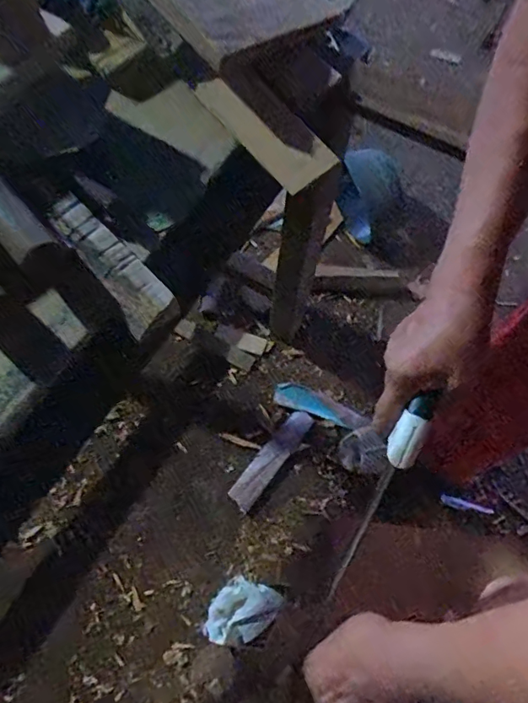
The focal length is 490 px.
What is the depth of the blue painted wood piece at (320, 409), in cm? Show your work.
Edge pixels: (275, 389), (367, 422)
Real size ≈ 21.0 cm
Apparent size = sqrt((367 - 275)^2 + (422 - 389)^2) = 98 px
Distance from the camera = focal length * real size / apparent size = 490 * 21.0 / 98 = 105.0 cm
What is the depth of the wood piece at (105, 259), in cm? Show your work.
Edge pixels: (64, 196), (156, 321)
Real size ≈ 11.5 cm
Apparent size = sqrt((156 - 64)^2 + (321 - 196)^2) = 155 px
Distance from the camera = focal length * real size / apparent size = 490 * 11.5 / 155 = 36.4 cm
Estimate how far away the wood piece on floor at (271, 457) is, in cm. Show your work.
Edge pixels: (307, 413), (236, 505)
Real size ≈ 23.6 cm
Apparent size = sqrt((307 - 236)^2 + (505 - 413)^2) = 116 px
Distance from the camera = focal length * real size / apparent size = 490 * 23.6 / 116 = 99.7 cm
